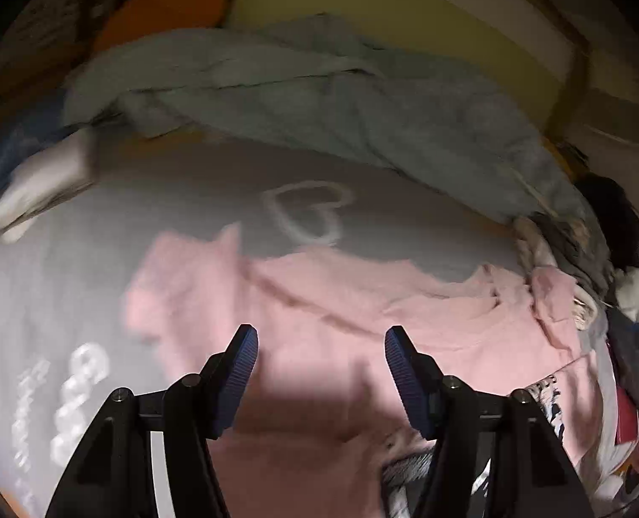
Q1. How far away from the viewer does the pink garment at (320, 301) sit?
A1. 19.1 cm.

Q2. How far away from the viewer does the spot at pixel (228, 369) sit?
A2. 8.4 cm.

Q3. How far away from the viewer does the spot at pixel (483, 110) sit?
A3. 53.0 cm.

Q4. How far away from the viewer does the spot at pixel (515, 320) sit?
A4. 24.8 cm.

Q5. How far away from the viewer does the spot at pixel (358, 52) sit?
A5. 56.9 cm.

Q6. How far away from the viewer does the spot at pixel (458, 113) sit?
A6. 54.2 cm.

